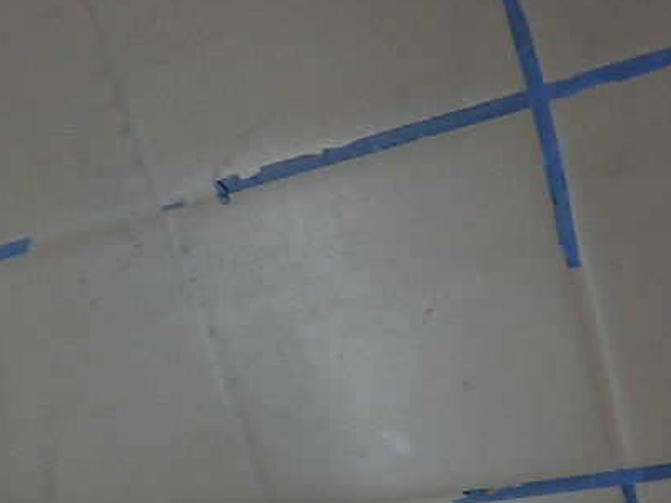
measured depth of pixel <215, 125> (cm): 49.0
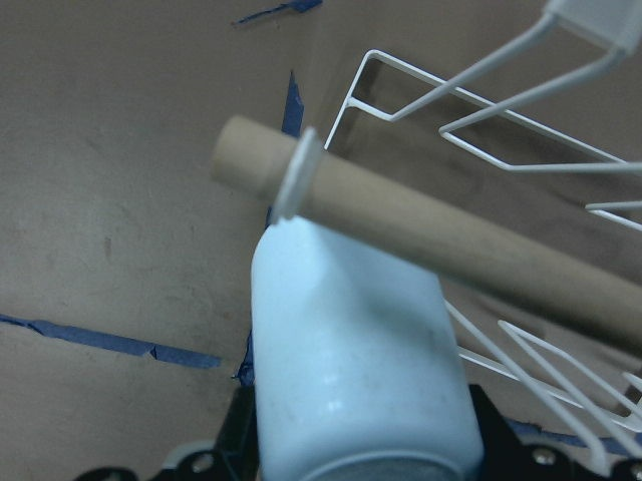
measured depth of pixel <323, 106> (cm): 25.0
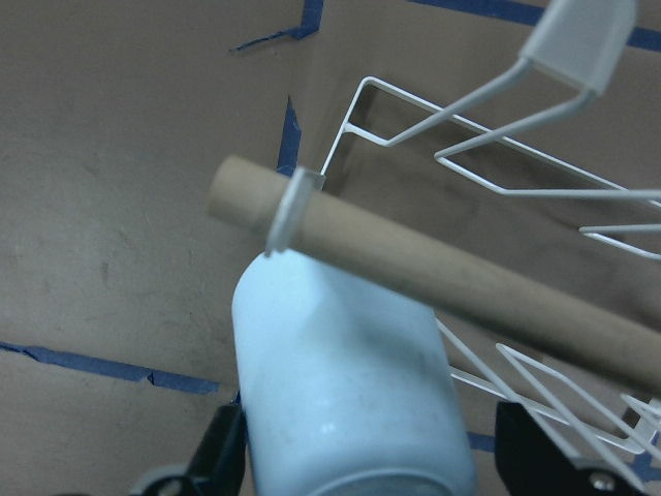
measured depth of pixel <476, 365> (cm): 27.5
